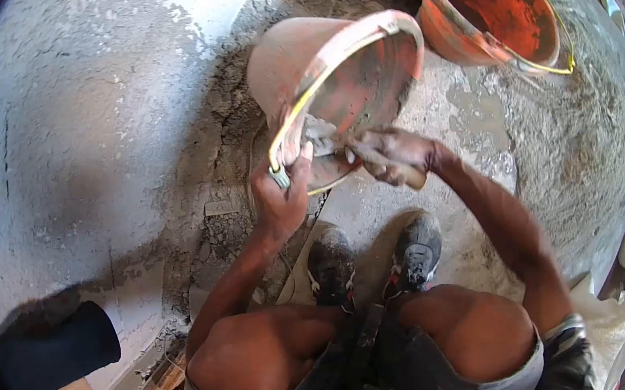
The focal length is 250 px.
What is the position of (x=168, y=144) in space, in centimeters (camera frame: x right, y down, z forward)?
(-29.3, -10.0, 42.6)

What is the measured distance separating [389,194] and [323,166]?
0.177 m

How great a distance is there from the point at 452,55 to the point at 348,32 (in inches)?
11.79

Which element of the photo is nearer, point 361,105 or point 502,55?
point 502,55

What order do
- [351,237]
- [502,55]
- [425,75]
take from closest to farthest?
[502,55], [425,75], [351,237]

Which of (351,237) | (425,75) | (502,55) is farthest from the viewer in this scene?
(351,237)

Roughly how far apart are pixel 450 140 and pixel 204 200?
1.898 ft

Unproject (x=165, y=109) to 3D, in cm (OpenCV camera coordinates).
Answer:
(-27.3, -15.4, 37.2)

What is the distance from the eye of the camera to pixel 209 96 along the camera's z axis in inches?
17.97

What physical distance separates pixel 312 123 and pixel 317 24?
18.1cm

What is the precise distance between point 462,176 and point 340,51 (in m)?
0.231

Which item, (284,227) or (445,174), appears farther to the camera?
(445,174)

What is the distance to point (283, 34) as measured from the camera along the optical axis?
0.293 m

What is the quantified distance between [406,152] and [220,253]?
0.524 metres

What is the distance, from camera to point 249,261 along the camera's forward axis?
0.963ft

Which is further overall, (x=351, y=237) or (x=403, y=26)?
(x=351, y=237)

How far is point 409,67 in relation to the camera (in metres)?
0.367

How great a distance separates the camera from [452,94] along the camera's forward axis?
422mm

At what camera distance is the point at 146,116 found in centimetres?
33.0

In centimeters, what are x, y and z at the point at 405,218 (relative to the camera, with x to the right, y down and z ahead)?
(19.9, 5.1, 49.7)

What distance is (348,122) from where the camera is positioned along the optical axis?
1.509ft

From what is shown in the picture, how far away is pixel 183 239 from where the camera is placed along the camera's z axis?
0.571m

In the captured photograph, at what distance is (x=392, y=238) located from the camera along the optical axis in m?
0.514
